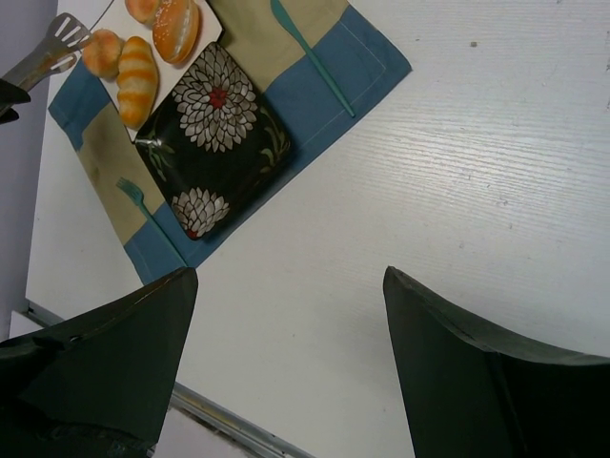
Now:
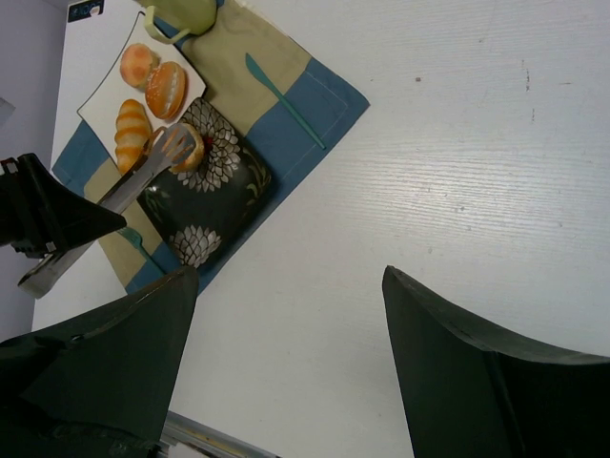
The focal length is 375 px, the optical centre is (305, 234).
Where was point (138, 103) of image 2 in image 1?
[145, 42]
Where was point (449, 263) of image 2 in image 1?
[481, 262]
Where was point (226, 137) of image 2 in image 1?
[242, 92]
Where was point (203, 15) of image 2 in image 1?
out of view
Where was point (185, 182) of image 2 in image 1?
[193, 139]
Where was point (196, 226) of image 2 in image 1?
[203, 189]
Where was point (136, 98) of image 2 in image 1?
[143, 36]
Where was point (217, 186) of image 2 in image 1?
[229, 147]
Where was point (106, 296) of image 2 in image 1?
[104, 252]
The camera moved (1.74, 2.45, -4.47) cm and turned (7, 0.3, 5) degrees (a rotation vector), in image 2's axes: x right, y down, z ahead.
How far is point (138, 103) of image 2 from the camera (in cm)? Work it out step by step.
Match in image 1: (145, 42)
Lens distortion: small
With the camera's turn undone = (145, 42) rotated by (-7, -0.3, -5) degrees = (137, 110)
Shift in y = 110 - 103 = 7 px, too small to triangulate
Estimated depth ≈ 59.8 cm
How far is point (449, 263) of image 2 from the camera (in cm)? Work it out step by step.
Match in image 1: (481, 262)
Lens distortion: small
With the camera's turn undone = (481, 262) rotated by (-7, -0.3, -5) degrees = (485, 293)
Shift in x = 485 - 449 = 36 px
Pixels from centre = 485 - 305 = 180 px
Depth = (focal length × move right - pixels from centre × move ahead) / shift = (375 × 1.74 - 180 × (-4.47)) / 36 = (652.5 - (-804.6)) / 36 = 1457.1 / 36 = 40.5 cm
